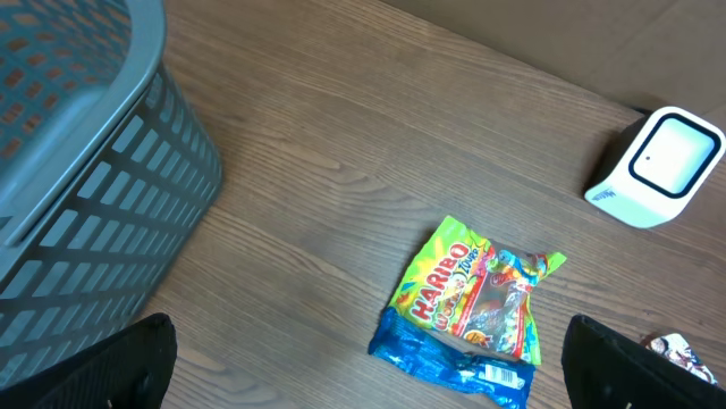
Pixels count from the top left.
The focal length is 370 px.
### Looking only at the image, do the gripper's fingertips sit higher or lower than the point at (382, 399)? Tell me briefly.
In the image, the gripper's fingertips appear higher than the point at (382, 399).

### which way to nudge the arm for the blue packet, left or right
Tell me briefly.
Right, judging by the image.

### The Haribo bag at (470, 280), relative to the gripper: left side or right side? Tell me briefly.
Right, that's it.

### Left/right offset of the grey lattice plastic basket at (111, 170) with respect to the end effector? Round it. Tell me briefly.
17 centimeters left.

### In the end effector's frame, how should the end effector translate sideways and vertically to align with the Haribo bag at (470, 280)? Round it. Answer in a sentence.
The gripper should go 13 centimeters right and 20 centimeters down.

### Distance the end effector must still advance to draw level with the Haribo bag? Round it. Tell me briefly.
Still 28 centimeters.

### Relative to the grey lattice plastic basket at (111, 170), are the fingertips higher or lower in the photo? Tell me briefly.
In the photo, the fingertips appear lower than the grey lattice plastic basket at (111, 170).

